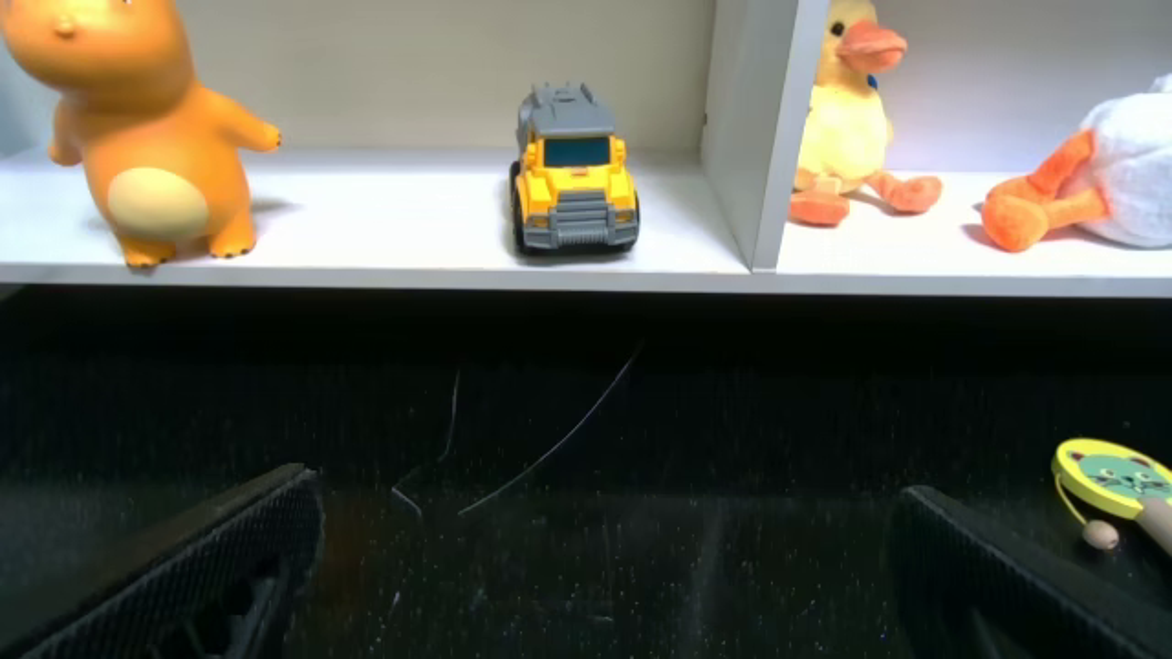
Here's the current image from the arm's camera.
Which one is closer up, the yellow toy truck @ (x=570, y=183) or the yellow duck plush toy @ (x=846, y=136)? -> The yellow toy truck.
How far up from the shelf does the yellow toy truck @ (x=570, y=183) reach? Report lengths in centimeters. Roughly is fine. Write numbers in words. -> Seven centimetres.
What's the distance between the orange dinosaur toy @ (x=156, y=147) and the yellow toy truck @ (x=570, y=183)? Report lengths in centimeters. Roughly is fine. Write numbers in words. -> Nineteen centimetres.
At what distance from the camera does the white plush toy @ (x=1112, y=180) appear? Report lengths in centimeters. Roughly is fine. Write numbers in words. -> Thirty centimetres.
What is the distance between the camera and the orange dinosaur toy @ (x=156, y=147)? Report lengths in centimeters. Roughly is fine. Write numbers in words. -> Twenty-seven centimetres.
